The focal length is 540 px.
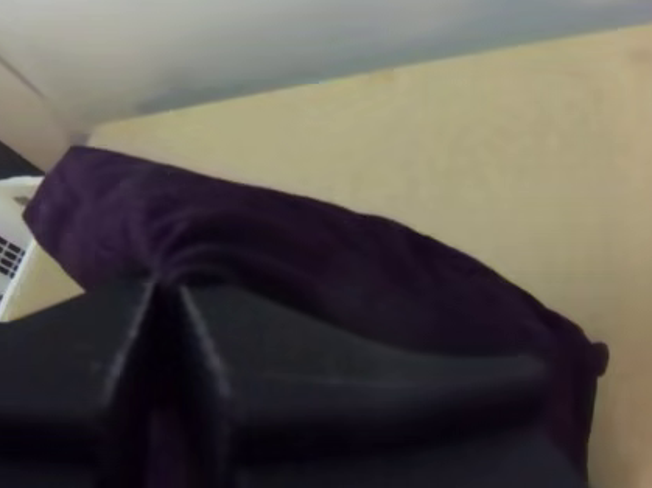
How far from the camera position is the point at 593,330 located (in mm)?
372

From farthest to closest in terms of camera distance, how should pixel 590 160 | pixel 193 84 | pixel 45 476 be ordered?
1. pixel 193 84
2. pixel 590 160
3. pixel 45 476

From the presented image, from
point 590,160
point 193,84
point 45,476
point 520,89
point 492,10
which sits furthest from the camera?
point 193,84

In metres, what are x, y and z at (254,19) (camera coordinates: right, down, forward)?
(-0.099, -0.337, 0.751)

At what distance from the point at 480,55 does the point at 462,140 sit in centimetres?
10.9

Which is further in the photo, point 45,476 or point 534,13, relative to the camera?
point 534,13

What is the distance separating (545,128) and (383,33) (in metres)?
0.339

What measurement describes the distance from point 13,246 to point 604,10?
4.161 ft

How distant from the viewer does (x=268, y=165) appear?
63.5 cm

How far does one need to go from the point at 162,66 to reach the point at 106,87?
0.700 feet

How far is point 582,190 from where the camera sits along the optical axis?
42.2 centimetres

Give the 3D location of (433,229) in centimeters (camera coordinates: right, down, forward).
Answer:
(9.9, -1.1, 48.5)

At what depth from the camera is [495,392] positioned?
0.154 feet

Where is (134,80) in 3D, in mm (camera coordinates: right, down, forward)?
(-379, -328, 986)

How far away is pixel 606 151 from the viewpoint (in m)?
0.422

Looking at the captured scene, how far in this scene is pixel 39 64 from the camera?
1026 mm

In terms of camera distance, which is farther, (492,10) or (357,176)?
(492,10)

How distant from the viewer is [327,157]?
59.2 centimetres

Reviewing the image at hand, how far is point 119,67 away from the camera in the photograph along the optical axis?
962 millimetres

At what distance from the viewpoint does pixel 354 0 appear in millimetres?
673

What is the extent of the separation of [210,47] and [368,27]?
28.5cm

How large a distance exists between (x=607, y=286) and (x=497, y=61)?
0.268m

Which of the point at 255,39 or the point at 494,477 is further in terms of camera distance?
the point at 255,39
